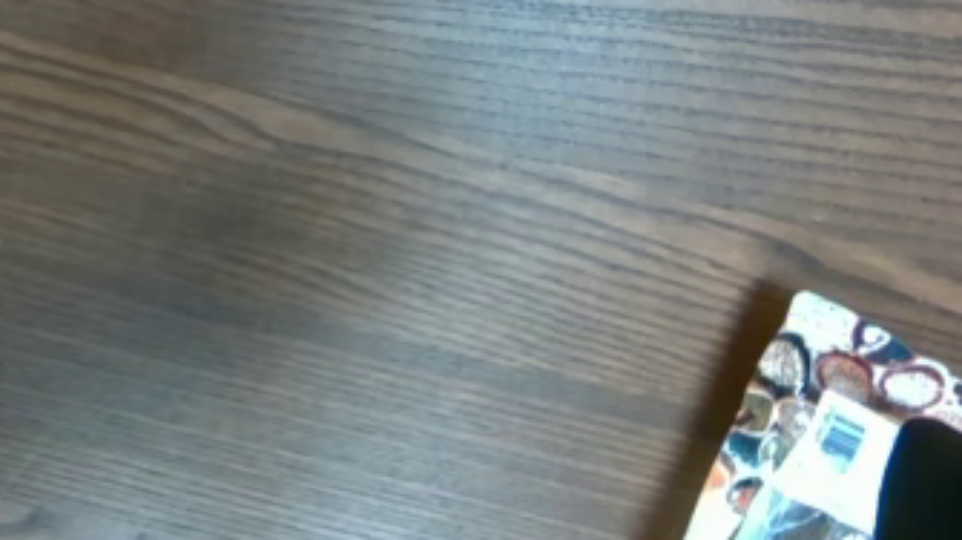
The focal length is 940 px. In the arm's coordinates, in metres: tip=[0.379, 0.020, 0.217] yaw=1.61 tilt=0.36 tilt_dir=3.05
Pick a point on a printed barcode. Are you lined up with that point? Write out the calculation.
Printed barcode: pixel (839, 440)
Where the gripper would land: (340, 178)
Offset right in the picture ≈ 0.180 m
Offset up in the picture ≈ -0.095 m
Picture right, in the arm's axes = (cos(yaw), sin(yaw)) = (cos(1.61), sin(1.61)) = (-0.039, 0.999)
Picture up, in the arm's axes = (-sin(yaw), cos(yaw)) = (-0.999, -0.039)
Move = offset right * picture right + offset up * picture up = 0.180 * (-0.039, 0.999) + (-0.095) * (-0.999, -0.039) = (0.088, 0.184) m
Goal = tip + move = (0.379, 0.020) + (0.088, 0.184) = (0.467, 0.204) m
Length of the move = sqrt(0.088^2 + 0.184^2) = 0.204 m
Lined up (within 0.02 m)? 0.204 >= 0.02, so no
